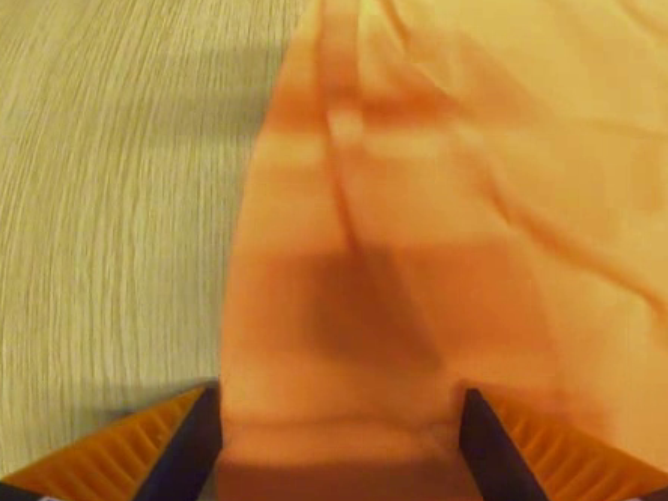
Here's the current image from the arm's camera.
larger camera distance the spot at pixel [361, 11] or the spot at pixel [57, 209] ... spot at pixel [361, 11]
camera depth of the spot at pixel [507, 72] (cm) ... 18.3
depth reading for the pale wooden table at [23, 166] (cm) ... 17.3
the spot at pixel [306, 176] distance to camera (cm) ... 17.2
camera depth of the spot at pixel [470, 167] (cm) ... 16.8
